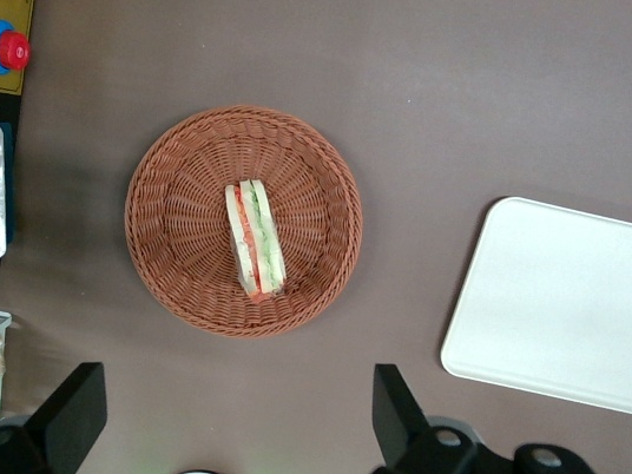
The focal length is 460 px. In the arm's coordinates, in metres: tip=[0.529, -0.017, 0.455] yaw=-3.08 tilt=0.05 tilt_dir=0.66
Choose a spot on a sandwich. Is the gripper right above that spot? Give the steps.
Sandwich: at (256, 247)
Spot straight below the gripper: (280, 197)
Offset right in the image: about -0.026 m
Offset up in the image: about -0.045 m
Image right, in the arm's axes = (cos(yaw), sin(yaw)) = (cos(-3.08), sin(-3.08)) = (-0.998, -0.062)
Image up, in the arm's axes = (-sin(yaw), cos(yaw)) = (0.062, -0.998)
Move = offset right * image right + offset up * image up = -0.026 * (-0.998, -0.062) + (-0.045) * (0.062, -0.998) = (0.023, 0.047) m
New position = tip + move = (0.529, -0.017) + (0.023, 0.047) = (0.552, 0.030) m
Distance to move = sqrt(0.023^2 + 0.047^2) = 0.052 m
Lined up (within 0.02 m)? 0.052 >= 0.02, so no
